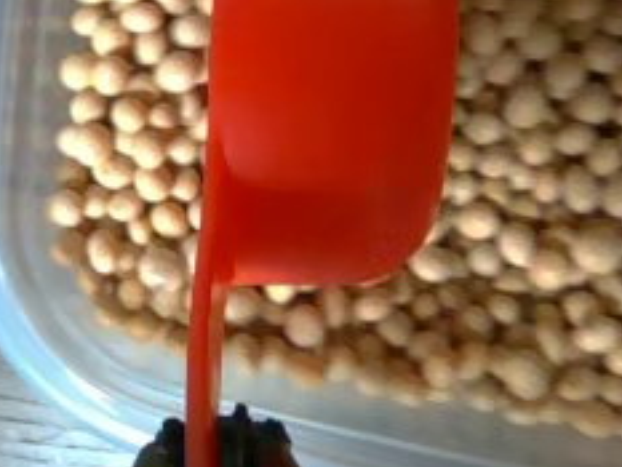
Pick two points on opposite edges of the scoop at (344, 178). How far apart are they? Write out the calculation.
Physical size ~ 2.8 cm
Edge pixels: (206, 168), (438, 185)
Size in the image = sqrt((438 - 206)**2 + (185 - 168)**2) = 233 px
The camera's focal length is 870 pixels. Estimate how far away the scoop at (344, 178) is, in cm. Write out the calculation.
Depth = focal length * physical size / size in the image = 870 * 2.8 / 233 = 10.5 cm
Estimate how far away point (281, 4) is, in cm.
9.9
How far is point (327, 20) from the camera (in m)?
0.099
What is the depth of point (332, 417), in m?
0.142
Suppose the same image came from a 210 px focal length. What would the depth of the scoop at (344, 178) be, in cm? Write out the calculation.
Depth = focal length * physical size / size in the image = 210 * 2.8 / 233 = 2.5 cm
